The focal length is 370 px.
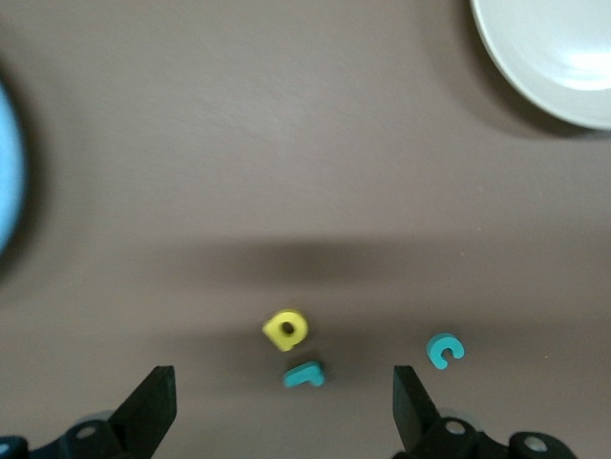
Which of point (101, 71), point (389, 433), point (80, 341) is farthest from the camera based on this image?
point (389, 433)

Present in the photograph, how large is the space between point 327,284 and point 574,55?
0.700ft

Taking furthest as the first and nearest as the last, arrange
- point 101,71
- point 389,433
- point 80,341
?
point 389,433
point 80,341
point 101,71

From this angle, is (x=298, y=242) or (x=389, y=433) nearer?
(x=298, y=242)

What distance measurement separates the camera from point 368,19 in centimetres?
23.5

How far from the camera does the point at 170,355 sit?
0.26 m

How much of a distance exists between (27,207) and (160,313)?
10.8 centimetres

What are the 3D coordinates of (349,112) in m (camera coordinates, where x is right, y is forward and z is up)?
(0.027, 0.242, 0.079)

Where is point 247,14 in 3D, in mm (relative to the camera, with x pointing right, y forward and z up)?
(-38, 230, 137)

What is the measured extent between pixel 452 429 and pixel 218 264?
0.18 metres

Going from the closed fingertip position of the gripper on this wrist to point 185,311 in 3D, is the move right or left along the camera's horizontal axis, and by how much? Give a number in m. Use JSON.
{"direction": "left", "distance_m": 0.074}

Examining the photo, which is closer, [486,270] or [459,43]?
[459,43]

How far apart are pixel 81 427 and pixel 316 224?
174 mm

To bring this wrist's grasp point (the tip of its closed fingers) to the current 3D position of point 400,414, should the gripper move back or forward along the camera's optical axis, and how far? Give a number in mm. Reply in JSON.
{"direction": "back", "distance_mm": 28}

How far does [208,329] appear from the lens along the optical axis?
25.6cm

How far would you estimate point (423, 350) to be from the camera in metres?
0.27

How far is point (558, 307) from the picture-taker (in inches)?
10.62

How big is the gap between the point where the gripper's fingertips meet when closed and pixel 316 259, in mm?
102

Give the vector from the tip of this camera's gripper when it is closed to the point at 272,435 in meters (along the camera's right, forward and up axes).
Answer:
(-0.016, 0.105, -0.085)

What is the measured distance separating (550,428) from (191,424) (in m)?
0.27

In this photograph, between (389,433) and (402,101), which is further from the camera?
(389,433)

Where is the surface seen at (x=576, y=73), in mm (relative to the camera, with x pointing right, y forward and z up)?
(168, 230, 101)

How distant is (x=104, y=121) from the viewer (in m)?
0.23

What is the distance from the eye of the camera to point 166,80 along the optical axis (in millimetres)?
233

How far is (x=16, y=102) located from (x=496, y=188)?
1.039 feet

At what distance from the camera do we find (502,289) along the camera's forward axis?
265 mm

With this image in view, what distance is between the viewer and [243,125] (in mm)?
239
